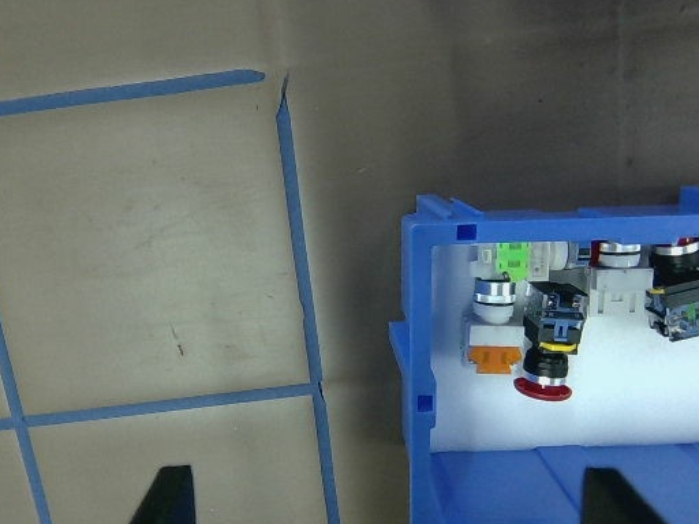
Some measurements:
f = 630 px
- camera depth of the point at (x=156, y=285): 47 centimeters.
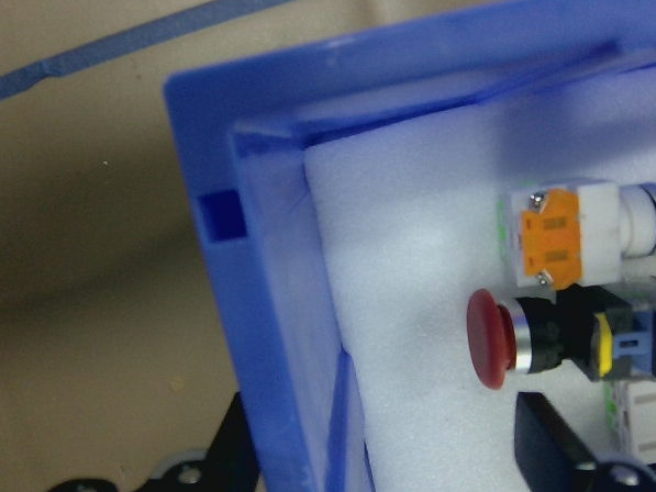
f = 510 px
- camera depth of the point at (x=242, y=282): 11 centimeters.
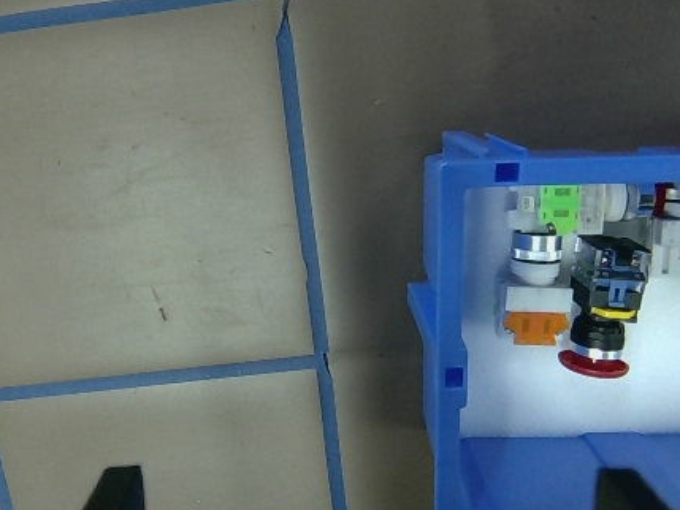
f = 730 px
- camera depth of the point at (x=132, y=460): 51 centimeters.
